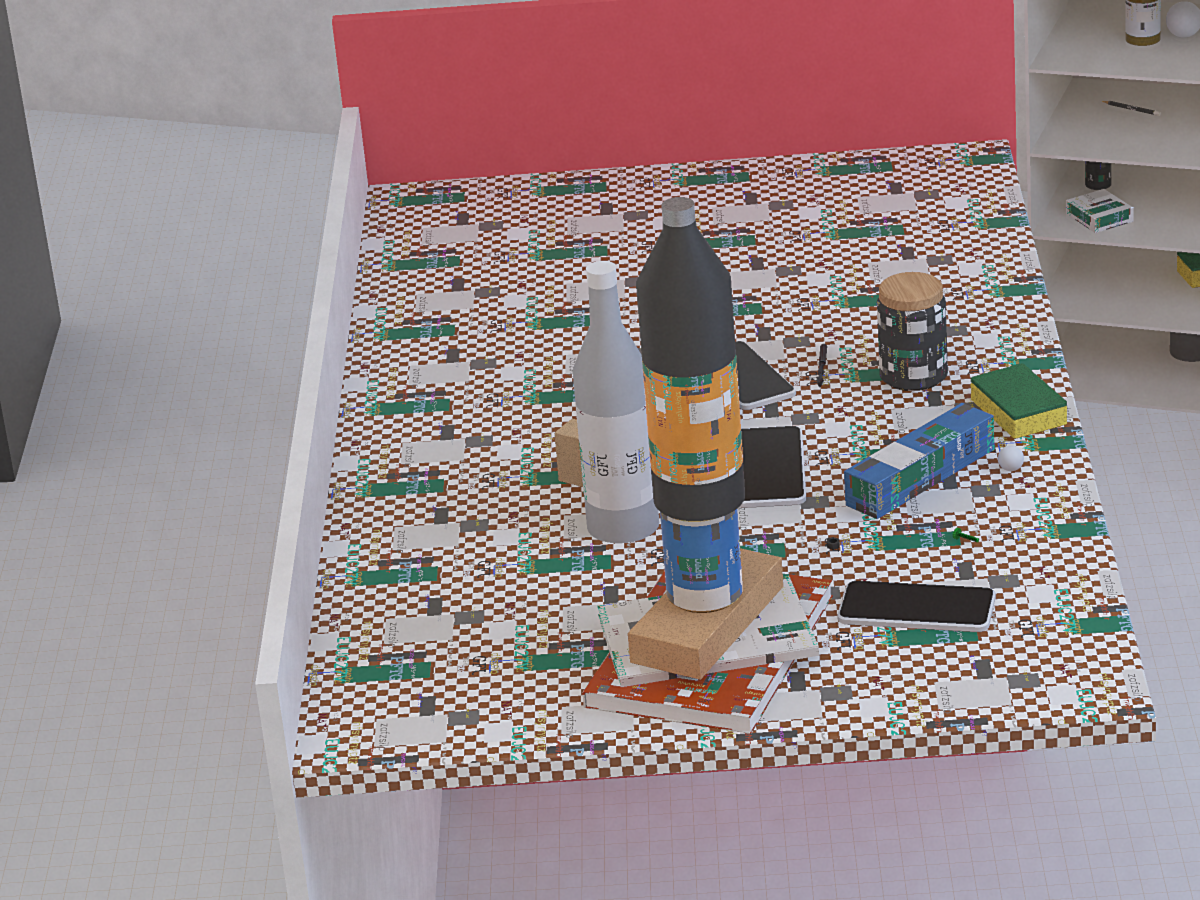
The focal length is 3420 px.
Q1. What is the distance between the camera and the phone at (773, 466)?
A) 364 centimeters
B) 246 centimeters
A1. A) 364 centimeters

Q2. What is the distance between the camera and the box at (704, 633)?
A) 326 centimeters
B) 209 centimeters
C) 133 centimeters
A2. A) 326 centimeters

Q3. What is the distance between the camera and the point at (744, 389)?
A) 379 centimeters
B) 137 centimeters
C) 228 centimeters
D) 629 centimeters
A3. A) 379 centimeters

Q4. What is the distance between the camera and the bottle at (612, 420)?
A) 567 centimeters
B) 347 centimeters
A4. B) 347 centimeters

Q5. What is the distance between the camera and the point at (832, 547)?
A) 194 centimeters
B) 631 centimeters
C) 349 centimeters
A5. C) 349 centimeters

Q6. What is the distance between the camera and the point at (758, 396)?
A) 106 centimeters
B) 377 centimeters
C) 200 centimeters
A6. B) 377 centimeters

